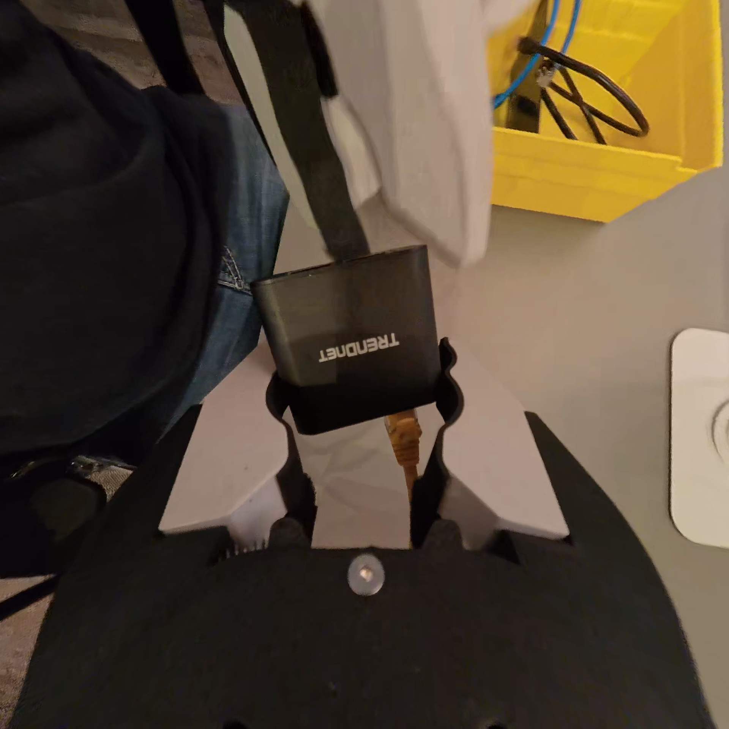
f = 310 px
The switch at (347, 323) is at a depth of 0.091 metres.
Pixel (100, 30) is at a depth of 1.186 metres.
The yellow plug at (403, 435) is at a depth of 0.110 metres.
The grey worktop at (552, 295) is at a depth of 0.348 metres.
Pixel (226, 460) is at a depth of 0.073 metres.
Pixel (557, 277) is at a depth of 0.352 metres.
